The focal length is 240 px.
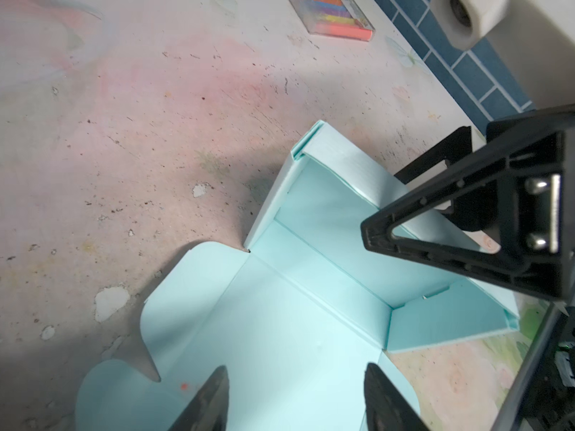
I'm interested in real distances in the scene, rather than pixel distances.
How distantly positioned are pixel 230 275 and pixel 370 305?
0.127 m

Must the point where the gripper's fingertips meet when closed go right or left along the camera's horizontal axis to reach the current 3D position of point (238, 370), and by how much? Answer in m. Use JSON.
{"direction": "left", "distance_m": 0.036}

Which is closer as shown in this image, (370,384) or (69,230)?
(370,384)

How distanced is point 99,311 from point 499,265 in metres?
0.221

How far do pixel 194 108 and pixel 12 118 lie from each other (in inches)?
5.19

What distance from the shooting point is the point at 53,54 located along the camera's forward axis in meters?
0.231

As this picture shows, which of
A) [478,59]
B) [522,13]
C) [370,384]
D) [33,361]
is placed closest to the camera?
[370,384]

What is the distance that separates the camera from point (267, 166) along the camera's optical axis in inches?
10.05

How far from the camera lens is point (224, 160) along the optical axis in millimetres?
240

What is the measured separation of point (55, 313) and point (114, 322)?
0.032m

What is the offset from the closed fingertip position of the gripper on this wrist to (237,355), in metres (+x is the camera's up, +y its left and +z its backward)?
(-0.035, 0.037, -0.077)

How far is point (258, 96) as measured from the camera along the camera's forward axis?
29.9cm

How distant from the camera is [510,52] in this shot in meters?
0.121

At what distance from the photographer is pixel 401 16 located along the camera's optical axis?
1.989ft

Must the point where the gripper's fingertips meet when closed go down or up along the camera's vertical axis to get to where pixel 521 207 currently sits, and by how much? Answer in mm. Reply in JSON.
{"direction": "up", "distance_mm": 61}

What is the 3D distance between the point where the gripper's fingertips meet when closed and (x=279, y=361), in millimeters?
95

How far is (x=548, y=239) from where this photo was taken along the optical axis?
0.088m

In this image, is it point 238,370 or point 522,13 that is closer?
point 522,13

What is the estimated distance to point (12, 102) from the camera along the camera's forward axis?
0.653ft

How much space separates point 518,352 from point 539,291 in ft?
0.859

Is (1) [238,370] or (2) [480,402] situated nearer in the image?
(1) [238,370]

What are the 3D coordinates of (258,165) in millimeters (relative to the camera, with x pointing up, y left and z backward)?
(46, 30, -251)

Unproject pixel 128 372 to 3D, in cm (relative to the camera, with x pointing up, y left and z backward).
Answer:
(-9.0, 9.8, -14.4)

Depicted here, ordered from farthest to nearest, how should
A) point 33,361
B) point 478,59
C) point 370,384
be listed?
1. point 478,59
2. point 33,361
3. point 370,384

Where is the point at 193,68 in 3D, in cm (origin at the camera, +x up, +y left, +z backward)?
(14.9, 10.3, -28.2)

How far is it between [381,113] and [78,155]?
371 mm

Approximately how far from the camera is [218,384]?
3.07 inches
